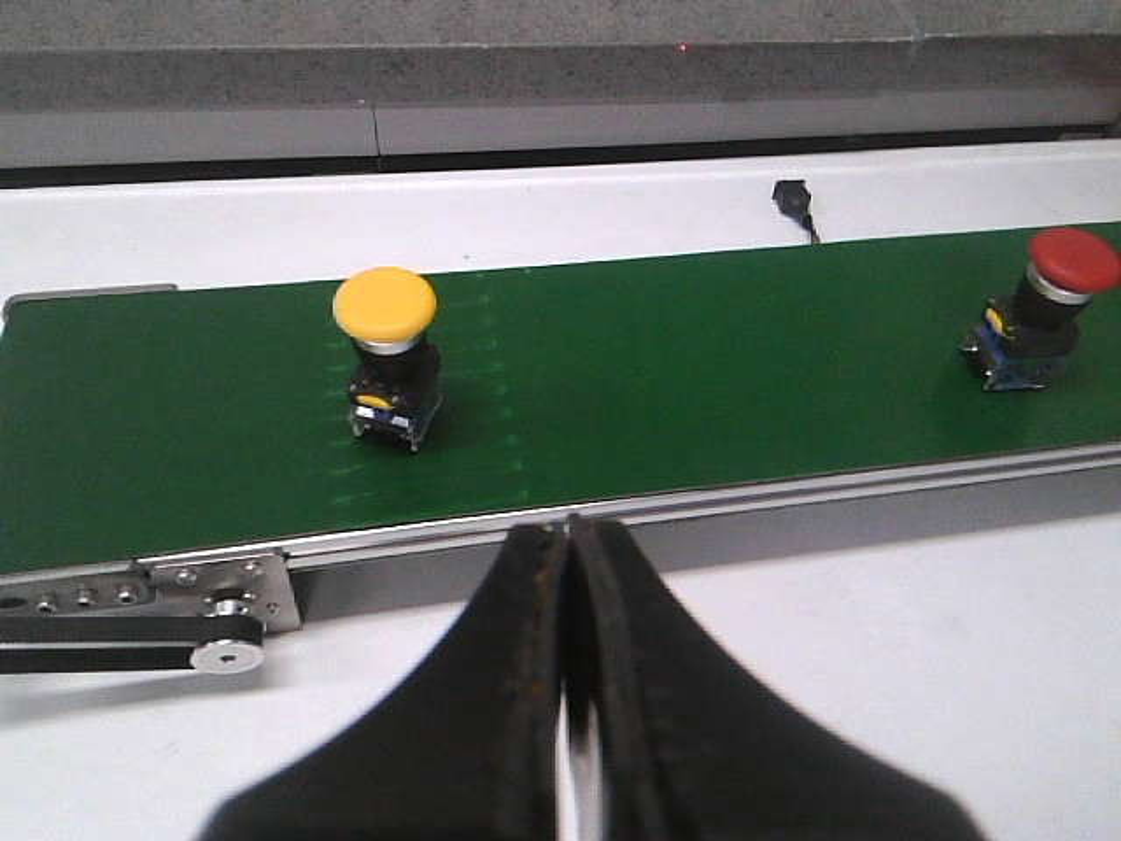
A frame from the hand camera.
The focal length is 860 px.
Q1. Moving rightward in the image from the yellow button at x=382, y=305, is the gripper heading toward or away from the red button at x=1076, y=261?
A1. Toward

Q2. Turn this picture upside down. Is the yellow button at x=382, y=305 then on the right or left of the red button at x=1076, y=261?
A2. Right

